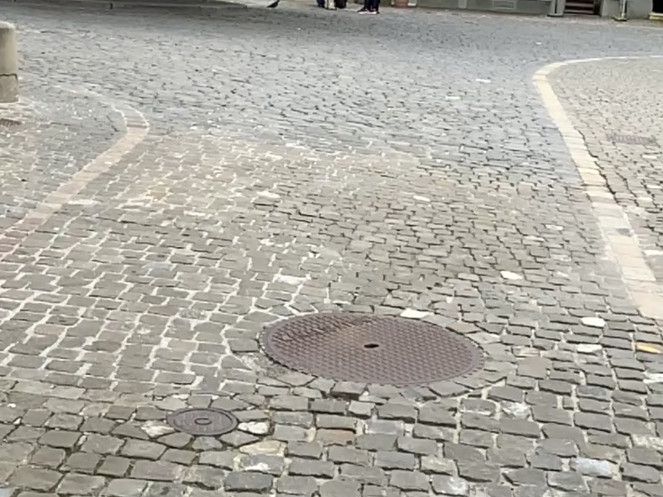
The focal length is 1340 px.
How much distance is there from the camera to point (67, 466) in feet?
10.7

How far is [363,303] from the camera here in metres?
4.81

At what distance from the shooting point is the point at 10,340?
411 centimetres

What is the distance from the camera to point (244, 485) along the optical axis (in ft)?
10.7

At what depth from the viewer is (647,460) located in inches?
143

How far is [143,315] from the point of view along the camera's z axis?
4470 millimetres

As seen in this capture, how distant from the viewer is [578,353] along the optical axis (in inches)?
176
